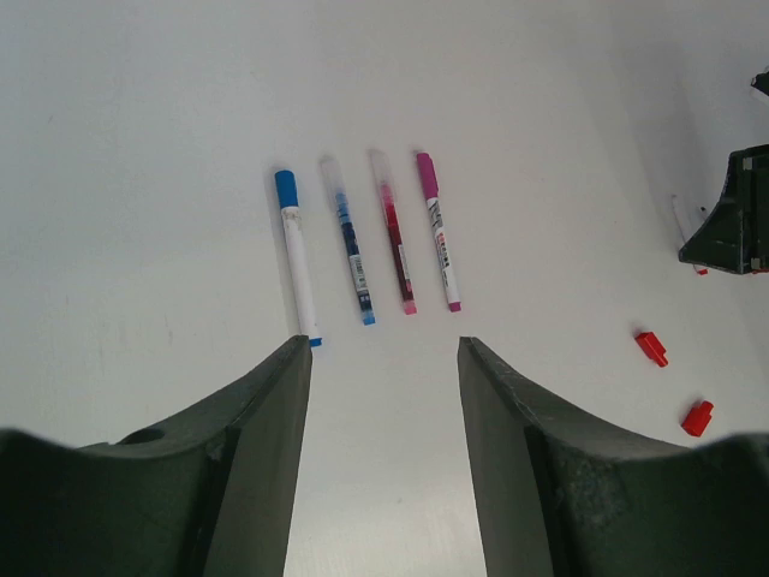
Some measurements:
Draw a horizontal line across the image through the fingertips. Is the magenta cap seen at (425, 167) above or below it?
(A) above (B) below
(A)
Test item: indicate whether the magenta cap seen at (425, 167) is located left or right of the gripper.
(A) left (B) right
(B)
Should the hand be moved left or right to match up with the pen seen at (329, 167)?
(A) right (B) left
(B)
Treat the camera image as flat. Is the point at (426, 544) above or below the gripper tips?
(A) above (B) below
(B)
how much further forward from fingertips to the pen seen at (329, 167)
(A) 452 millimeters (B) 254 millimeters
(B)
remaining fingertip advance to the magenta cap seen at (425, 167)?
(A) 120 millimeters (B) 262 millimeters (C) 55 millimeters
(B)
